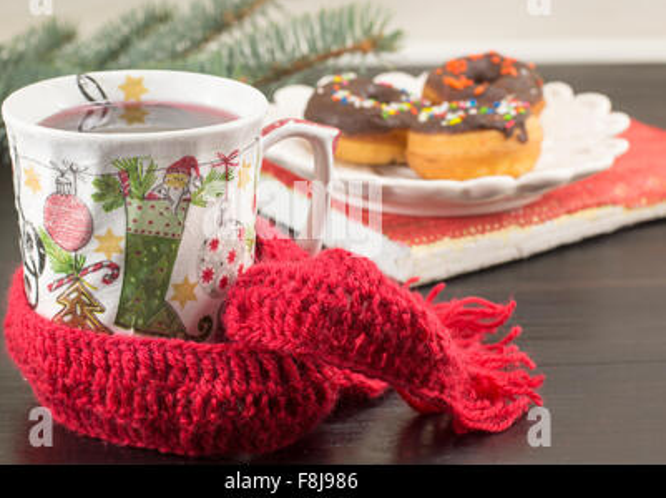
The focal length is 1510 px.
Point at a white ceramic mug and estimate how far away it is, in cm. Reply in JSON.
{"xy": [128, 213], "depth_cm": 55.8}
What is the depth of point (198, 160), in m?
0.56
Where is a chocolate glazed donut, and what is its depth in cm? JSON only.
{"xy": [485, 80], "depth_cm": 86.2}
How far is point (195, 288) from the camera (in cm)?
57.5
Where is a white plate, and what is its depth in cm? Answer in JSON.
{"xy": [414, 195], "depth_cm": 74.0}
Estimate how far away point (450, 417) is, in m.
0.60
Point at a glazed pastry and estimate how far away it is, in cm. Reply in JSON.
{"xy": [474, 138], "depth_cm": 76.3}
